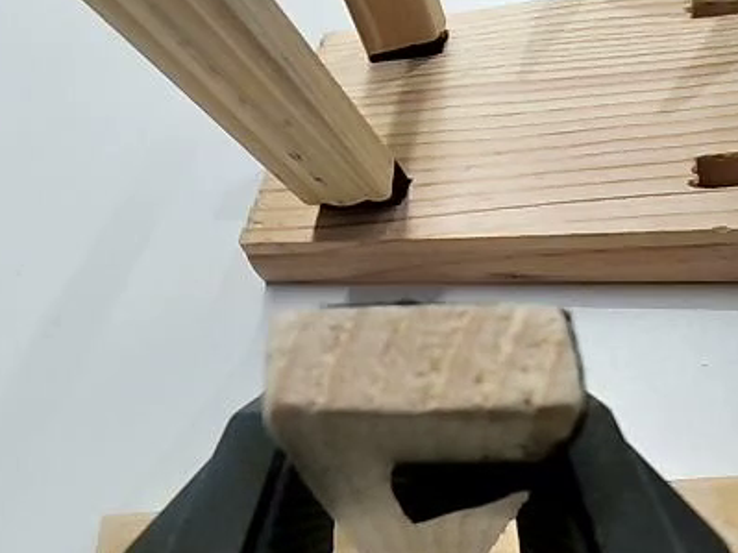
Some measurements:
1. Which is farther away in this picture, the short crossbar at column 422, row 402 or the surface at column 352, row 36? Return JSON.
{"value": "surface at column 352, row 36"}
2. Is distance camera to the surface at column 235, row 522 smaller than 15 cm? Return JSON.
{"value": true}
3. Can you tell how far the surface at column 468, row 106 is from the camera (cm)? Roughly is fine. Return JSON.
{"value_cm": 23}
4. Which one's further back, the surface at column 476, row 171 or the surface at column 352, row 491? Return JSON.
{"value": "surface at column 476, row 171"}
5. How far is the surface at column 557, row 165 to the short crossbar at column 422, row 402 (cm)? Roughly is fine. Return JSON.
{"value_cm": 17}
